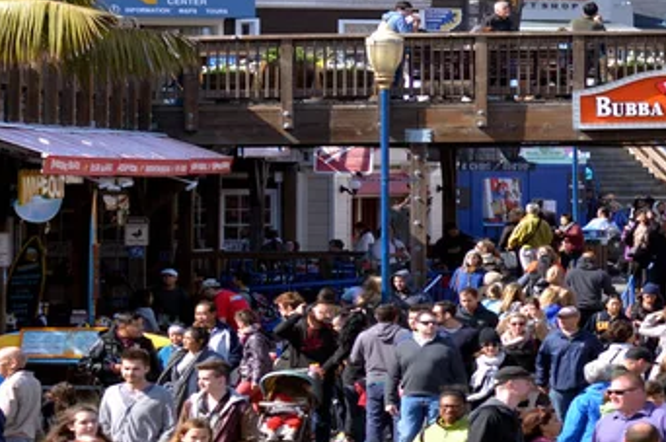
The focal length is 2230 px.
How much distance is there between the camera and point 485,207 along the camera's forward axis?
49.7 meters

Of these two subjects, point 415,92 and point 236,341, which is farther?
point 415,92

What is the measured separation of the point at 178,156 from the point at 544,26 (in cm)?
4464

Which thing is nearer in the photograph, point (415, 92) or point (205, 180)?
point (415, 92)

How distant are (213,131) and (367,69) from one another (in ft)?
7.30

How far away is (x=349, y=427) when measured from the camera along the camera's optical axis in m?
19.3

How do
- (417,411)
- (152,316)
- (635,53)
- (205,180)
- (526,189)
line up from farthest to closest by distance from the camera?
(526,189) → (205,180) → (635,53) → (152,316) → (417,411)

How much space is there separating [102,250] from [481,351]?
14522mm

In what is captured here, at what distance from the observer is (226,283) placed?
1159 inches

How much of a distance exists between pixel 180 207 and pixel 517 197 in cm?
1903

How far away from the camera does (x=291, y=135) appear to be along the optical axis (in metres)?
29.6

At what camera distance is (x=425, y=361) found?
54.4 feet

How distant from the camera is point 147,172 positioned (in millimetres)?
24617

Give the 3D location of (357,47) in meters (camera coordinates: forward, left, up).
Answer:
(29.68, -0.32, 2.31)

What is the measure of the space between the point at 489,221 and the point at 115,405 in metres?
36.5

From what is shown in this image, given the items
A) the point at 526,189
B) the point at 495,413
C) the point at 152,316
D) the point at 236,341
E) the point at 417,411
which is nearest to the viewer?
the point at 495,413

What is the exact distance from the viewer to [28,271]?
27.4m

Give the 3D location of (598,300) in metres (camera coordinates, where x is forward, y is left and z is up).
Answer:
(23.14, -2.75, -0.83)

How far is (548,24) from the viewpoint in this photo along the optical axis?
233ft

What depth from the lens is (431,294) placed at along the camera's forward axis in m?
30.5

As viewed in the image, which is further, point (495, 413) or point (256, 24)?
point (256, 24)

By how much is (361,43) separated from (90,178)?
6055mm

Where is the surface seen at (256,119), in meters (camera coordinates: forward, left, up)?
(29.76, 1.03, 1.35)
